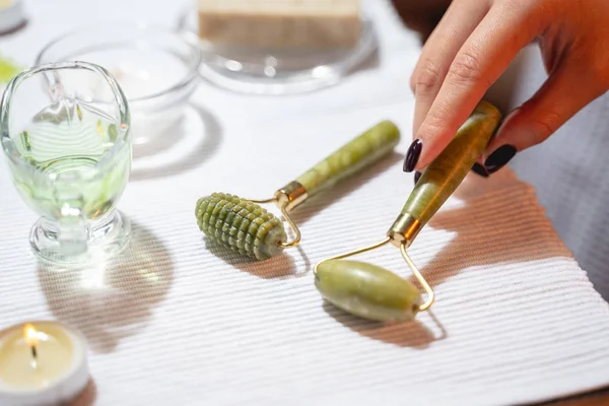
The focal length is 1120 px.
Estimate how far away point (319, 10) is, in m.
0.69
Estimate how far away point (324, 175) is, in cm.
57.6
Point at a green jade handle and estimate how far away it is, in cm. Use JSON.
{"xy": [446, 173], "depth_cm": 54.6}
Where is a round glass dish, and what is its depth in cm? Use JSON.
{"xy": [137, 71], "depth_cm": 65.9}
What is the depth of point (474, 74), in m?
0.55
